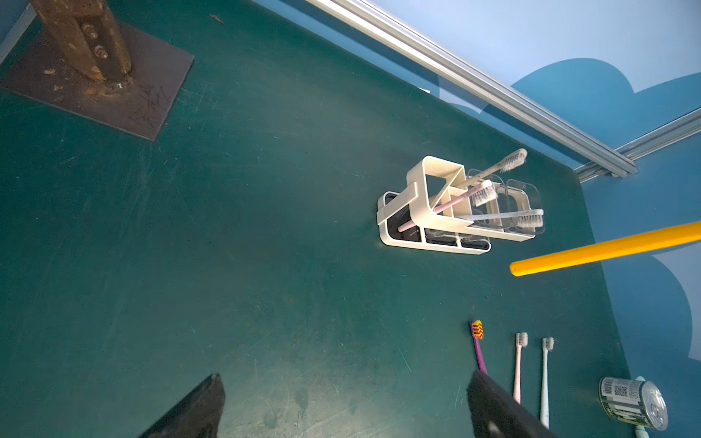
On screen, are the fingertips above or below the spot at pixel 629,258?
below
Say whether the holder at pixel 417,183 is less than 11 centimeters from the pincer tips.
nope
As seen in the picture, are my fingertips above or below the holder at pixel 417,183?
below
